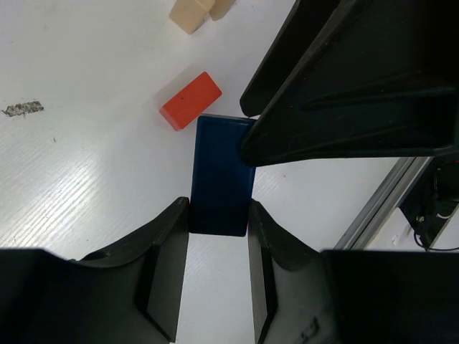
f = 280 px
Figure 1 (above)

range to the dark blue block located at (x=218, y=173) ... 13.6 cm.
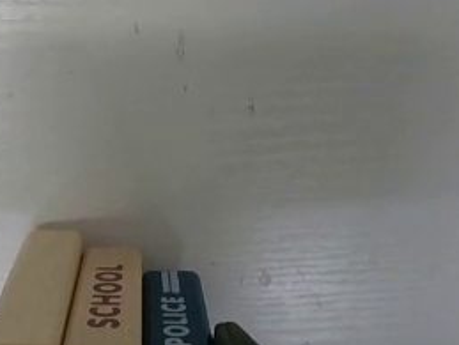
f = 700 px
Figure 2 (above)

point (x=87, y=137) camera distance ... 17.0 cm.
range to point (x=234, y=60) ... 17.0 cm.
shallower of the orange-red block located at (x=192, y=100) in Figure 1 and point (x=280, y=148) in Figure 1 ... Point (x=280, y=148) in Figure 1.
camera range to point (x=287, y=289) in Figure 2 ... 19.0 cm.
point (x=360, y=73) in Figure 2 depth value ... 17.6 cm.
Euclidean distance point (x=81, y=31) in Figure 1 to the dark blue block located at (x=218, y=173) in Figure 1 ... 23.7 cm.
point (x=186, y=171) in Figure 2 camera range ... 17.6 cm.
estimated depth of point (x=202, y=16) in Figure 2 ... 16.6 cm.
